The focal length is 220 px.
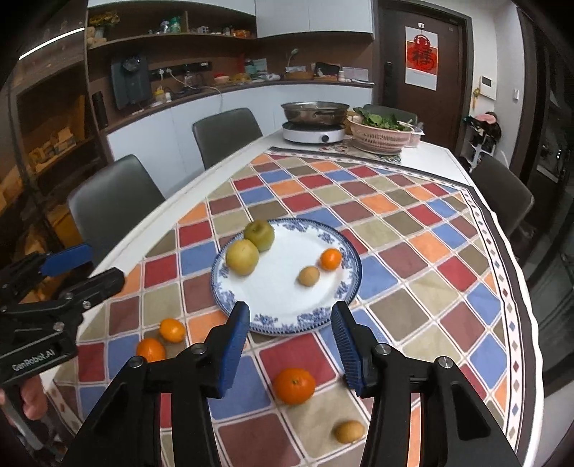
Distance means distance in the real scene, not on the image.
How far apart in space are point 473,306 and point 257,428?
34.2cm

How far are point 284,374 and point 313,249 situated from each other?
0.669 feet

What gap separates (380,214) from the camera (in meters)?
0.42

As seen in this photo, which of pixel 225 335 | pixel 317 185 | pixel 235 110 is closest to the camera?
pixel 225 335

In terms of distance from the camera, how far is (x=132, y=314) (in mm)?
270

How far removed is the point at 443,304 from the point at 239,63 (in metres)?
2.50

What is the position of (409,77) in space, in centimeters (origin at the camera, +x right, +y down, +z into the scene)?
(116.0, -166.0, 144.4)

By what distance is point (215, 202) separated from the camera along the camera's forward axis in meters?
0.49

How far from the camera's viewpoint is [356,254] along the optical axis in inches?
12.68

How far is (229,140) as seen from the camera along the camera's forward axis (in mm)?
872

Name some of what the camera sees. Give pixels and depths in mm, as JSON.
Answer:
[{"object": "yellow apple", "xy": [242, 257], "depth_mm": 295}, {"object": "green apple", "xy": [259, 235], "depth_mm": 328}, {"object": "brown kiwi", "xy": [309, 276], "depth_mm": 290}, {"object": "blue-rimmed white plate", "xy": [222, 284], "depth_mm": 300}]

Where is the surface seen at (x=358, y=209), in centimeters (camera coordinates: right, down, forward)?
(13.9, -7.7, 43.5)

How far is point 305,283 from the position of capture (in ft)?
0.96

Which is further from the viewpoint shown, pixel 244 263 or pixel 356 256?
pixel 356 256

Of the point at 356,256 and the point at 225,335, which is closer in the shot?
the point at 225,335

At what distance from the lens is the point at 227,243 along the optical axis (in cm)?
35.7

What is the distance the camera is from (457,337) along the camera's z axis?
0.719ft

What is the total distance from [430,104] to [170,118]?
7.388 ft
